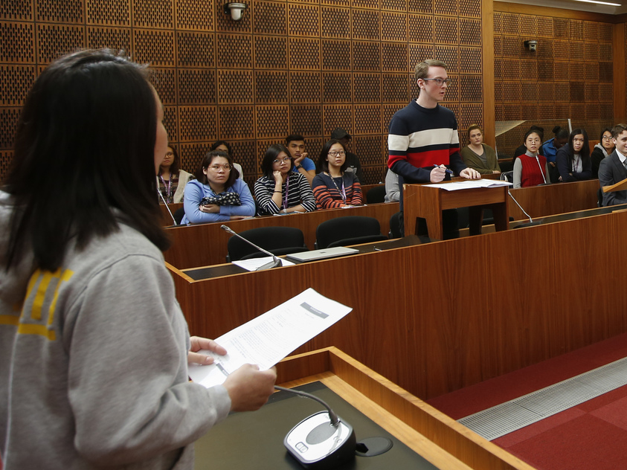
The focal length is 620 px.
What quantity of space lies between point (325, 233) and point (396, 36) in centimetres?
489

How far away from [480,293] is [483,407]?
0.63 m

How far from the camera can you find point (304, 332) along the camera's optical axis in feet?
4.08

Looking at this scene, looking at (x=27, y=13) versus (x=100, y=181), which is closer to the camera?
(x=100, y=181)

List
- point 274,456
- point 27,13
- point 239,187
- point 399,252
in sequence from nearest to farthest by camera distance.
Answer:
point 274,456
point 399,252
point 239,187
point 27,13

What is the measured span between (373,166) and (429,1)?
245 cm

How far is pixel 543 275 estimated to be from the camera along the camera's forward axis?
367cm

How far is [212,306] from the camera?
2.73 m

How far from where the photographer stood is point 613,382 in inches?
130

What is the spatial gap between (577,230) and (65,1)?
5426mm

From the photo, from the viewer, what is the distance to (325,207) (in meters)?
5.91

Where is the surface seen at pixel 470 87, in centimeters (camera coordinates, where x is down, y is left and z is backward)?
(-215, -228, -895)

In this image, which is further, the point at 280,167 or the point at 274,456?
the point at 280,167

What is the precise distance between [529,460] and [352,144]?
6.10 metres

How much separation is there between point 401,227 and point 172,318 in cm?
336

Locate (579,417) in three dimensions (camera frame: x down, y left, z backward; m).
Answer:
(0.86, -1.25, -2.88)

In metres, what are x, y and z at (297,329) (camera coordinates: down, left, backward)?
(0.19, 0.03, -1.27)

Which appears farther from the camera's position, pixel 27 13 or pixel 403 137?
pixel 27 13

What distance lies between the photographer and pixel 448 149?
13.6 ft

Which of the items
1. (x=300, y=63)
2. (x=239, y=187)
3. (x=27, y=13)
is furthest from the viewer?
(x=300, y=63)

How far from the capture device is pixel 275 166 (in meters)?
5.77

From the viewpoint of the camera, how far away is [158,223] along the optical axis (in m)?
0.96

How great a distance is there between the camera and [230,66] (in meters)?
7.31
